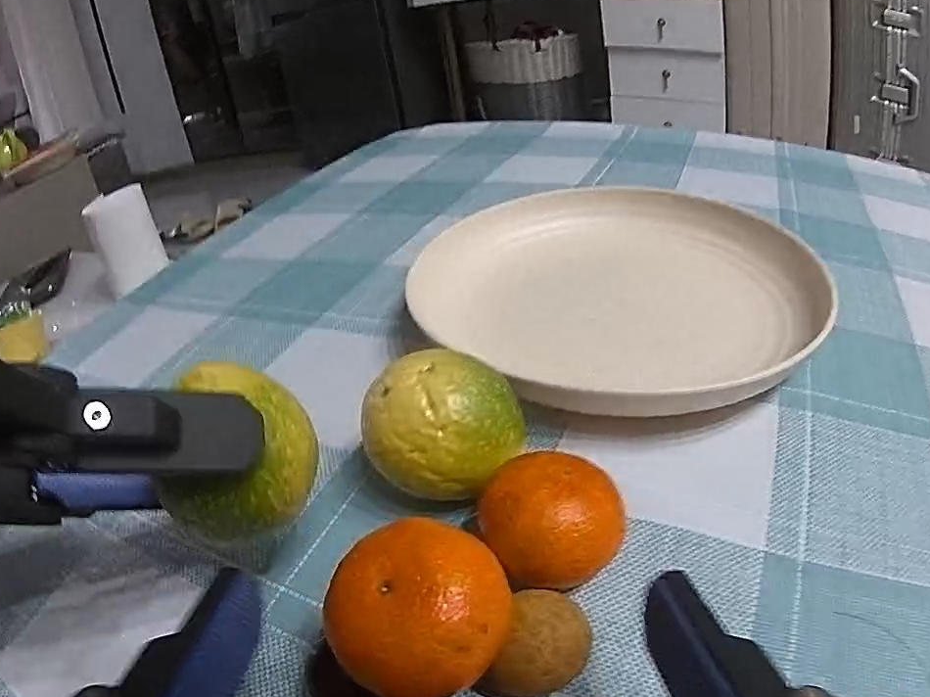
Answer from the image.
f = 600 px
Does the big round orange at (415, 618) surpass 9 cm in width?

No.

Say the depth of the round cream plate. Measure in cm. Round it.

28 cm.

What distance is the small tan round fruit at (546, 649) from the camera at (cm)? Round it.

13 cm.

